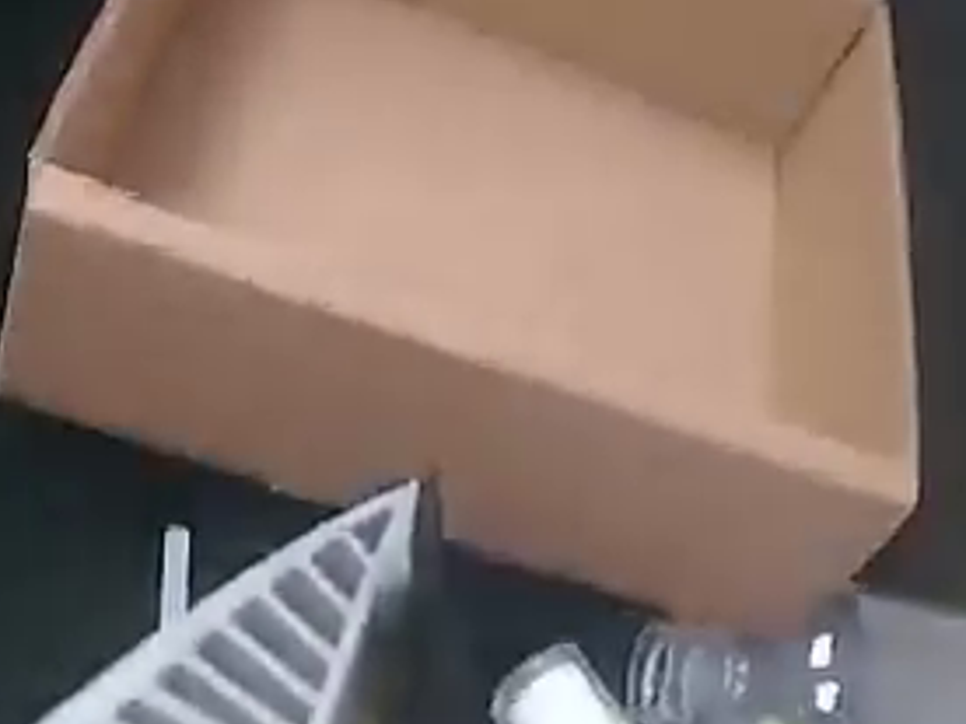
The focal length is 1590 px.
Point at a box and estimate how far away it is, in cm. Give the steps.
Location: (453, 442)
Edges: (82, 42), (911, 309)
Apparent size = √((911 − 82)² + (309 − 42)²) = 871 px
True size ≈ 16.5 cm
Distance from the camera = focal length × true size / apparent size = 1590 × 16.5 / 871 = 30.1 cm
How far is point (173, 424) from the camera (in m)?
0.284
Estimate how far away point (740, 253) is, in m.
0.386
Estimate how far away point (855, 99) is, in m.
0.378
